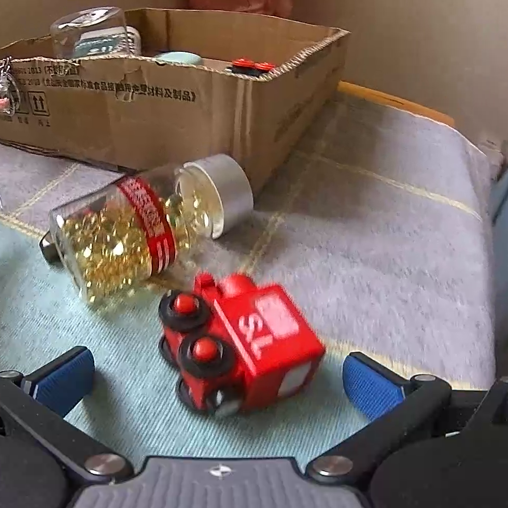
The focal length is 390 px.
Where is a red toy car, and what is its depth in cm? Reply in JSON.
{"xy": [243, 348], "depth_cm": 12.7}
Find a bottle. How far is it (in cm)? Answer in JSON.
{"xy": [116, 236], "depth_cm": 15.9}
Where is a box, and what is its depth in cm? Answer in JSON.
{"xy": [136, 112], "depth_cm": 20.9}
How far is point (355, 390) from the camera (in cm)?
12.5
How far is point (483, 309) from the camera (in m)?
0.175
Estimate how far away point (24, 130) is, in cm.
26.1
